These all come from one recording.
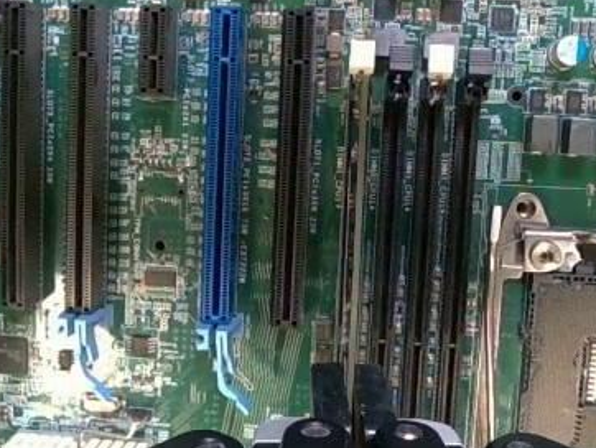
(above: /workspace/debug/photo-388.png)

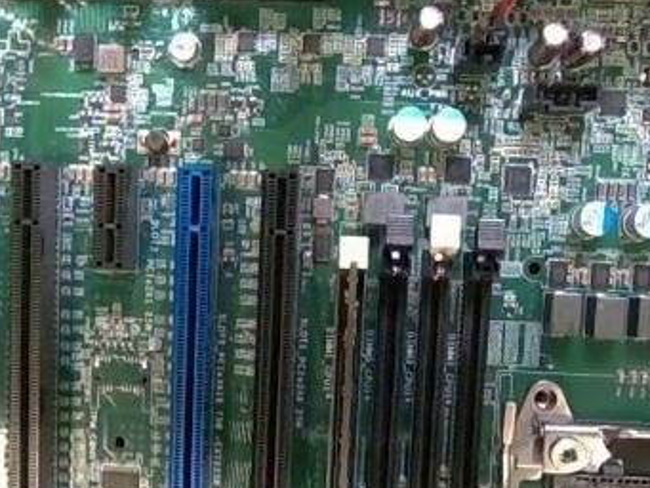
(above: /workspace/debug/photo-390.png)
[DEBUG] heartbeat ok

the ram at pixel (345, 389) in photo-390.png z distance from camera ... 18.3 centimeters
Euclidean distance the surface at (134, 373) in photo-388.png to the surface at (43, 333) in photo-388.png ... 3.1 centimeters
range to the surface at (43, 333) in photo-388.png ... 20.2 centimeters
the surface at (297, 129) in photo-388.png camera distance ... 18.5 centimeters
